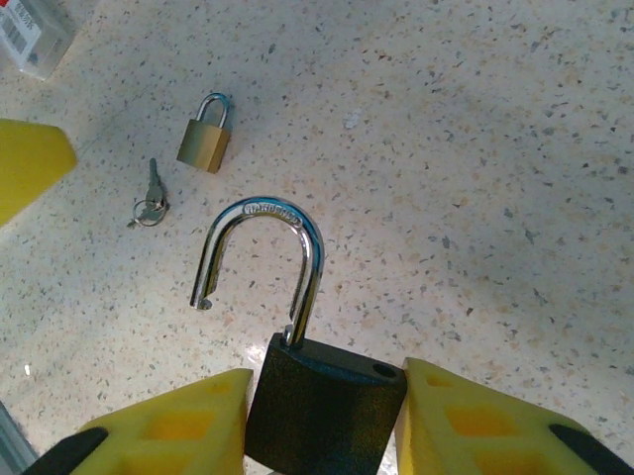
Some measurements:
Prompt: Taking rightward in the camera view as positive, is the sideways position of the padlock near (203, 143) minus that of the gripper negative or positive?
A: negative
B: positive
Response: A: negative

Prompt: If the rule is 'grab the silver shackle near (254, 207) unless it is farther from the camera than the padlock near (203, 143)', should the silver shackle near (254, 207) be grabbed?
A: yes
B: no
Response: A: yes

